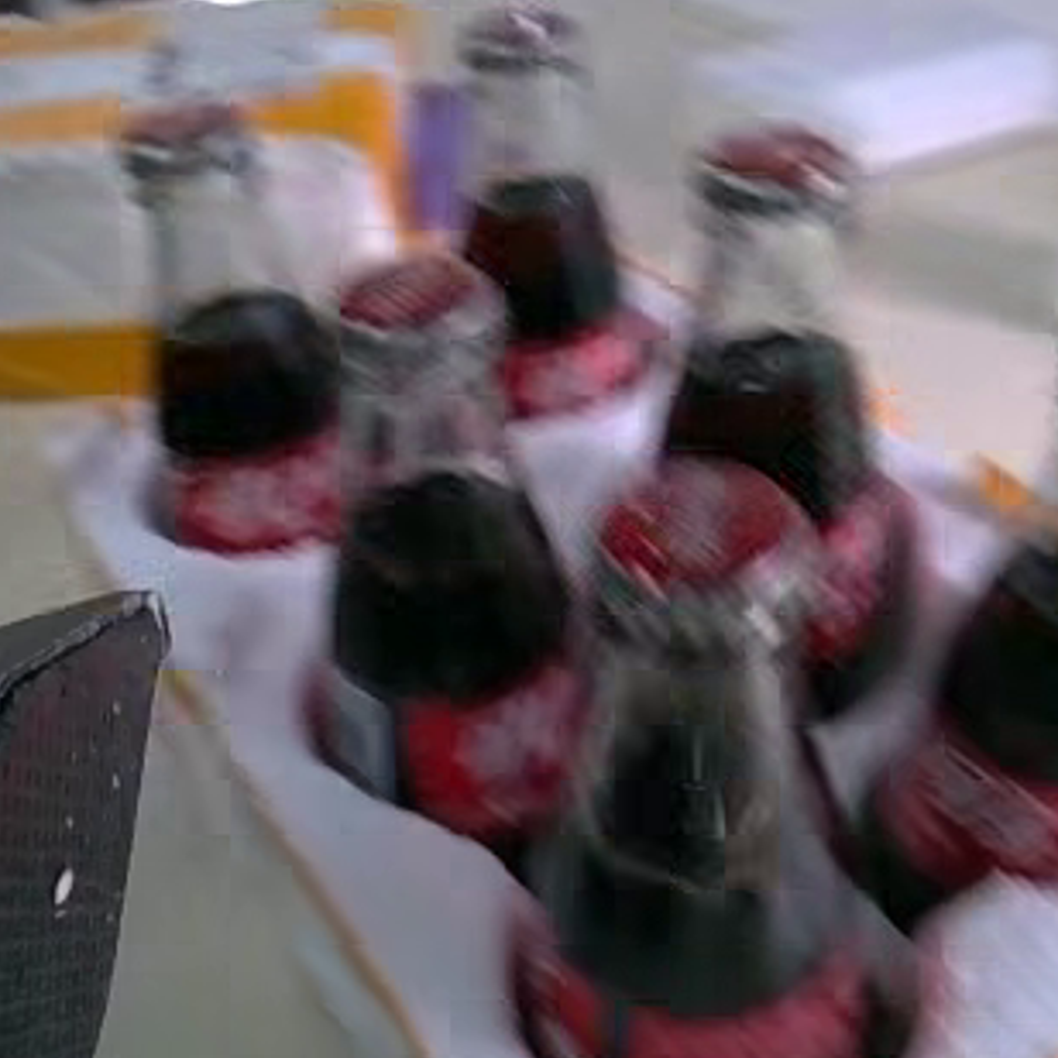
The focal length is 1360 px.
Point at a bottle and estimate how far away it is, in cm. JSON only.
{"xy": [767, 396], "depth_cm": 26.0}
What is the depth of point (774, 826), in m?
0.17
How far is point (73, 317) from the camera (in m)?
0.51
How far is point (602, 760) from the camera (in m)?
0.17
